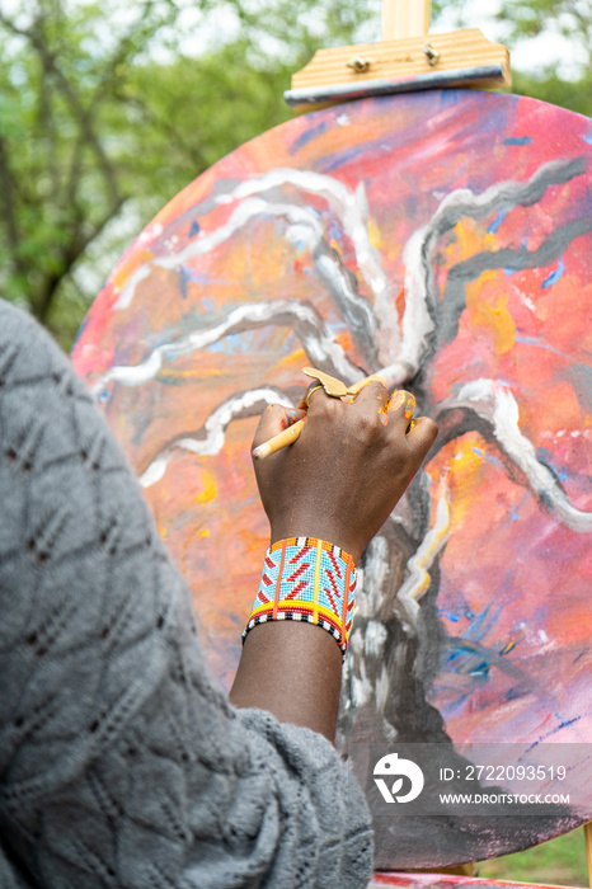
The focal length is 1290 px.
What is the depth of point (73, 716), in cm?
62.6
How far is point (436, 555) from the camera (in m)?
1.139
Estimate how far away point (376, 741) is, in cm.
111.0
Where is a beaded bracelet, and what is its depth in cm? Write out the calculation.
Location: (306, 587)
Opposite edges: (262, 575), (355, 598)
Span in the image = sqrt((355 - 262)^2 + (598 - 575)^2) = 96 px
Physical span: about 6.1 cm
Distance = focal length * physical span / span in the image = 1290 * 6.1 / 96 = 82.0 cm
